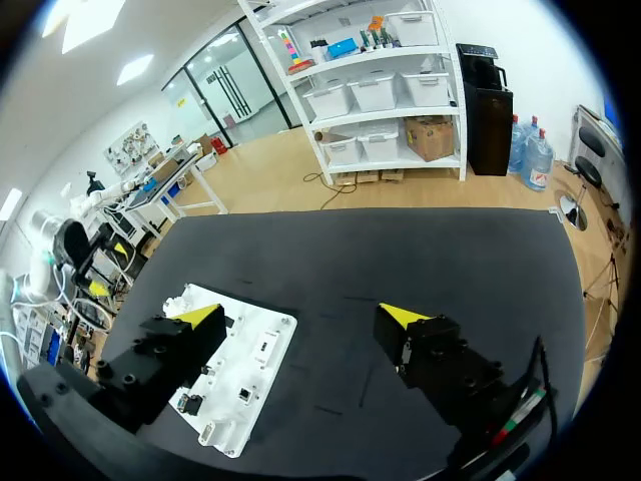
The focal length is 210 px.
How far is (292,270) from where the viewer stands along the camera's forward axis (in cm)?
35.9

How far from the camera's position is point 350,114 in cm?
124.3

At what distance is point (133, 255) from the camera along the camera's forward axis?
4.088 ft

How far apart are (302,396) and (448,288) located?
9.19 inches

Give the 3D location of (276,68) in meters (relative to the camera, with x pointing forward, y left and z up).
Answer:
(1.054, 0.210, 1.079)

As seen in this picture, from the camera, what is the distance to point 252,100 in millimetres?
2736

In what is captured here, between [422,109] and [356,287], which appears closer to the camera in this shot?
[356,287]

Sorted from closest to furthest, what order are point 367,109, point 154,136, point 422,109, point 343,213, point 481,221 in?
point 481,221
point 343,213
point 422,109
point 367,109
point 154,136

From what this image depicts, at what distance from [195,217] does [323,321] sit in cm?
60.1

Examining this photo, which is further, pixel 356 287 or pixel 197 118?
pixel 197 118

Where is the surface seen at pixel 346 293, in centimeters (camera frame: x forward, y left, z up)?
(29.2, -5.2, -8.3)

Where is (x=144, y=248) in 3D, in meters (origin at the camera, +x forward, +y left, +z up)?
(2.333, 2.323, -0.189)

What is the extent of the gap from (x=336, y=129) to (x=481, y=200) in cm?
118.5

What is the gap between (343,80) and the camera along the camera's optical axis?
1.236m

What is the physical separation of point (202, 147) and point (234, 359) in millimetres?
3819

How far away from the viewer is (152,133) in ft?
8.300

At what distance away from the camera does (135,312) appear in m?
0.460

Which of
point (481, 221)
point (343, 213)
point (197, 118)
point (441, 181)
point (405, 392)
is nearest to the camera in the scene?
point (405, 392)

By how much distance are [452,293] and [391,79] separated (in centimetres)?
128.5

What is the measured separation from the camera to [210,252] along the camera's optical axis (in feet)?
1.619

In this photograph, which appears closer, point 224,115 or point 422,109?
point 422,109

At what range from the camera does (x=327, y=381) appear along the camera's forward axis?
0.705ft

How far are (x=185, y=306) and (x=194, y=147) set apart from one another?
352.6cm
